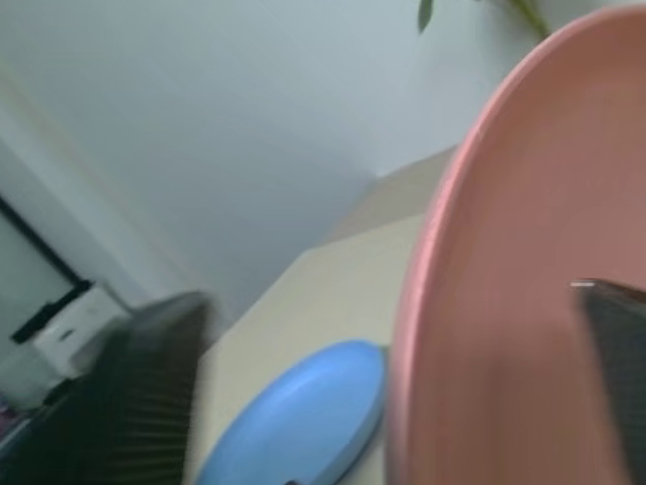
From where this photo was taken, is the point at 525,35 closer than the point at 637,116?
No

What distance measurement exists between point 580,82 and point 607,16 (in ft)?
0.05

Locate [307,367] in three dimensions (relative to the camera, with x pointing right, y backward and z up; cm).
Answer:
(-1.4, -56.6, -11.4)

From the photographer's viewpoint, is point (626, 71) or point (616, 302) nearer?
point (616, 302)

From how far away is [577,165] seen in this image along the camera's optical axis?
0.14m

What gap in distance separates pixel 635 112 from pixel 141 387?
137 millimetres

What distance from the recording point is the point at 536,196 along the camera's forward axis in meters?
0.13

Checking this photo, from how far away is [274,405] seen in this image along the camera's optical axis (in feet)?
1.87

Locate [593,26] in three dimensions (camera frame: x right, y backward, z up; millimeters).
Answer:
(59, -135, 47)

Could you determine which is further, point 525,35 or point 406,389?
point 525,35

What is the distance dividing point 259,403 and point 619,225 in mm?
472

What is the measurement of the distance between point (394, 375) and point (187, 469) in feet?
0.11

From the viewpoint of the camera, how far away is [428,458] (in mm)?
96

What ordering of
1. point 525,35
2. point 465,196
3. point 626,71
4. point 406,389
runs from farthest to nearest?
point 525,35 → point 626,71 → point 465,196 → point 406,389

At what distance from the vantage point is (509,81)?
0.12m

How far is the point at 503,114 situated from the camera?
0.12 metres

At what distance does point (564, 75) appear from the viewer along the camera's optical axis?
13.3 centimetres

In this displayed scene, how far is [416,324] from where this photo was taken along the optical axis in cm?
9.1

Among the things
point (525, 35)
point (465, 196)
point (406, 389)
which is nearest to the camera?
point (406, 389)

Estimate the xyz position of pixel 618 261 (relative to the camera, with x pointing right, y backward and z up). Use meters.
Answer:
(0.069, -0.142, -0.004)

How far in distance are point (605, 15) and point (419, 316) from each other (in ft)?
0.29

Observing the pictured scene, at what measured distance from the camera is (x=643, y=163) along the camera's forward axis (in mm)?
155

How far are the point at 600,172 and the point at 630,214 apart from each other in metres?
0.01
